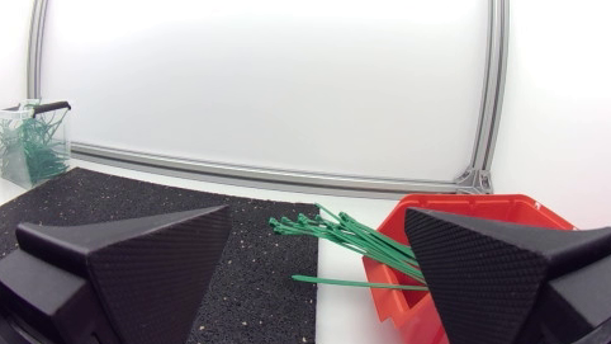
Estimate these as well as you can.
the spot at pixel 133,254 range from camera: 53 millimetres
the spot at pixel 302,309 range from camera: 286 millimetres
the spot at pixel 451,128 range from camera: 600 millimetres
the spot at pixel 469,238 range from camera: 63 millimetres
